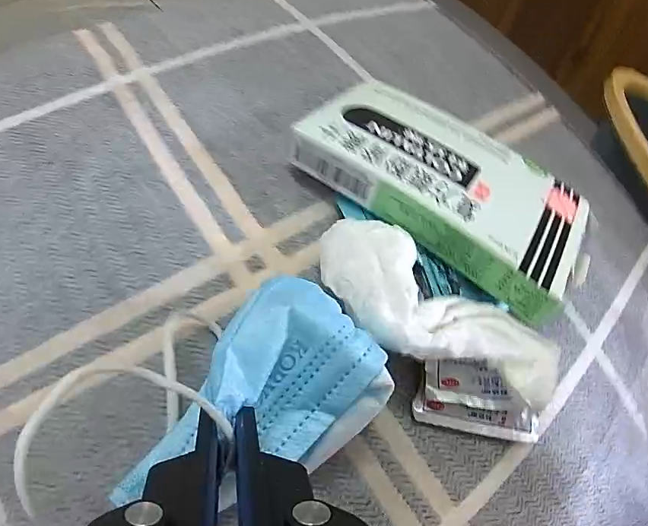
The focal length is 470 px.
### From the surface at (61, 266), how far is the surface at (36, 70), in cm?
12.8 centimetres

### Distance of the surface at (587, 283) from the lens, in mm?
221 millimetres

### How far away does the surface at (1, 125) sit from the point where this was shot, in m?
0.176 metres

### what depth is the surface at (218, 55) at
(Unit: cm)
23.6 centimetres

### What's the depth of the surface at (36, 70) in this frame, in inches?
7.9 inches

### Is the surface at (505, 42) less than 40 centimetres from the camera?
Nope

